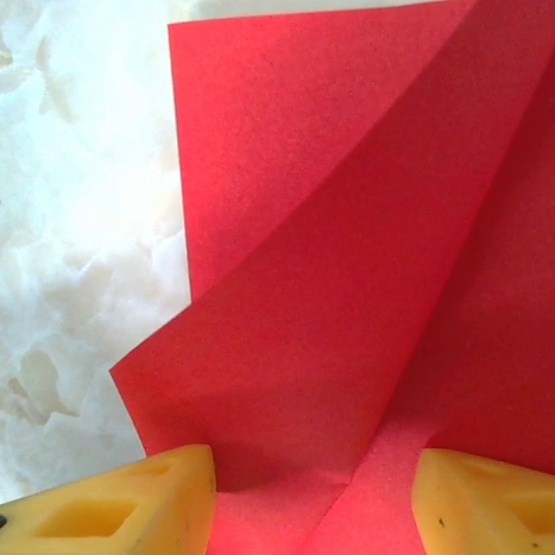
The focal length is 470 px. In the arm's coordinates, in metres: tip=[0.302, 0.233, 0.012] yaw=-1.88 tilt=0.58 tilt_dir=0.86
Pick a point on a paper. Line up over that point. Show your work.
Paper: pixel (415, 238)
Going straight down, the gripper lands at: (323, 466)
Error right in the image ≈ 0.017 m
Error up in the image ≈ 0.046 m
Image right, in the arm's axes = (cos(yaw), sin(yaw)) = (cos(-1.88), sin(-1.88)) = (-0.304, -0.953)
Image up, in the arm's axes = (-sin(yaw), cos(yaw)) = (0.953, -0.304)
Move = error right * image right + error up * image up = 0.017 * (-0.304, -0.953) + 0.046 * (0.953, -0.304) = (0.039, -0.030) m
Target = tip + move = (0.302, 0.233) + (0.039, -0.030) = (0.341, 0.203) m
Length of the move = sqrt(0.039^2 + (-0.030)^2) = 0.049 m
Lined up to begin with (within 0.02 m)? 0.049 >= 0.02, so no
